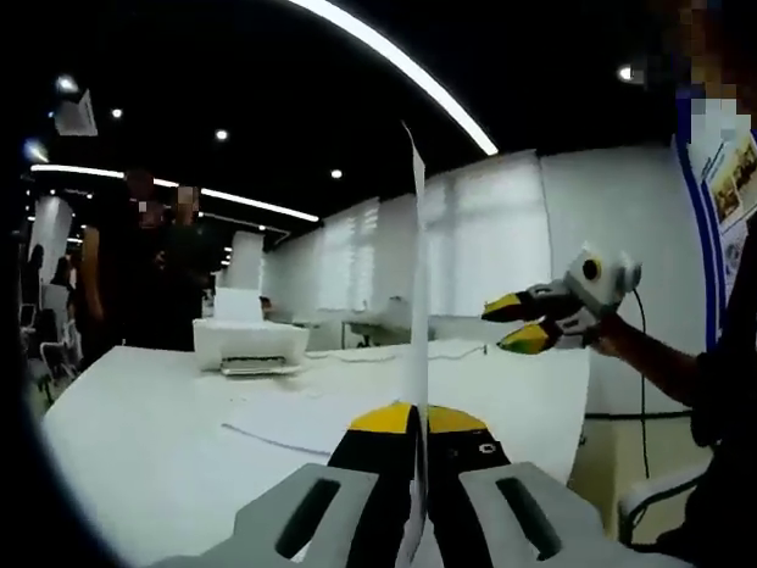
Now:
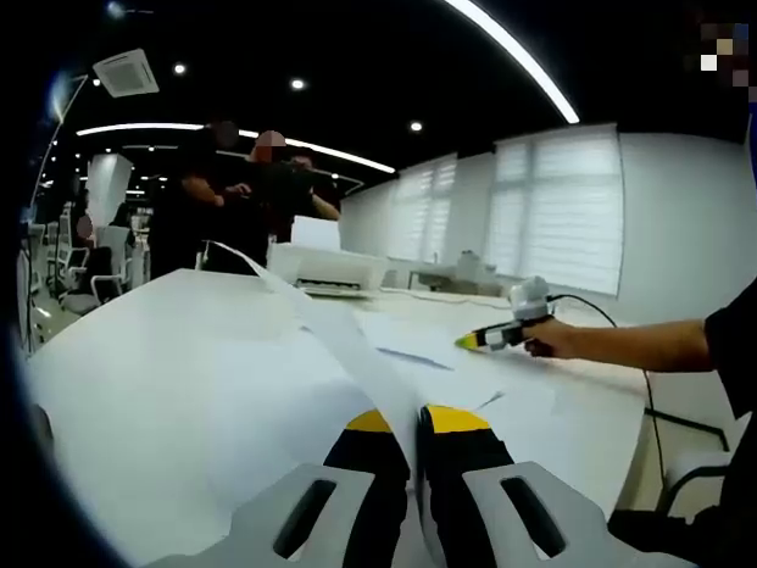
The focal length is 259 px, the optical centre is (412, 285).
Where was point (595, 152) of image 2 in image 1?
[516, 181]
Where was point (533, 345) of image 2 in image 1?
hidden
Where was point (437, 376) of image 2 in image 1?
hidden
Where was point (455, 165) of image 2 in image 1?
[377, 208]
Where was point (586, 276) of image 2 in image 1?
hidden
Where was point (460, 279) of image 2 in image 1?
[391, 326]
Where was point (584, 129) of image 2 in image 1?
[504, 159]
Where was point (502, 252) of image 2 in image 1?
[432, 292]
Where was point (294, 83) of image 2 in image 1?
[218, 134]
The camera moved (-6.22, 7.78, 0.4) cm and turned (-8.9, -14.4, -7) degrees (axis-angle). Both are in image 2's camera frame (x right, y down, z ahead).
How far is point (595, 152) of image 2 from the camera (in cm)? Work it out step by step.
In image 1: (516, 181)
Lens distortion: too large to triangulate
Depth: about 188.4 cm
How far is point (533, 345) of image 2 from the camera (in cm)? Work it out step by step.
In image 1: hidden, so can't triangulate
Depth: about 41.9 cm
